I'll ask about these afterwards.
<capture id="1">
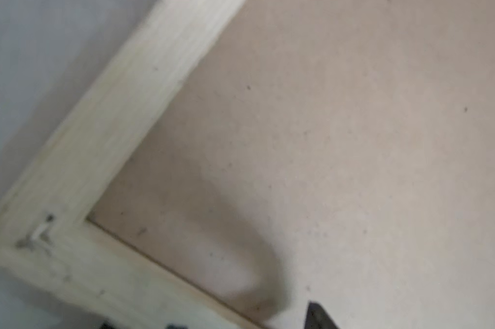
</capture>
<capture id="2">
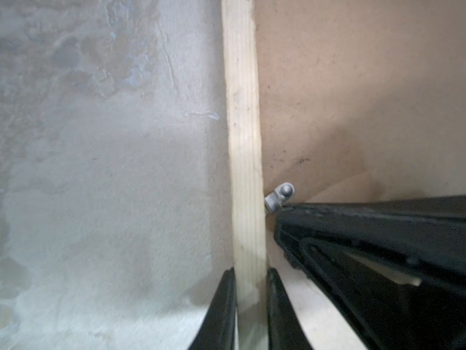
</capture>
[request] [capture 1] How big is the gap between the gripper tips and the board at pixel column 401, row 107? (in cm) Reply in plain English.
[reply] Roughly 9.0cm.
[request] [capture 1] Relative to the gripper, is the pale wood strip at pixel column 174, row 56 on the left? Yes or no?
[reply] Yes
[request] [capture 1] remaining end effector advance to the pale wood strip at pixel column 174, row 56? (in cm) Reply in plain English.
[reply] Approx. 1.7cm.
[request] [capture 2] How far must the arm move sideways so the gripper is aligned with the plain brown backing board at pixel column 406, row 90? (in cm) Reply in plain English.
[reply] My estimate is 7.4cm right.
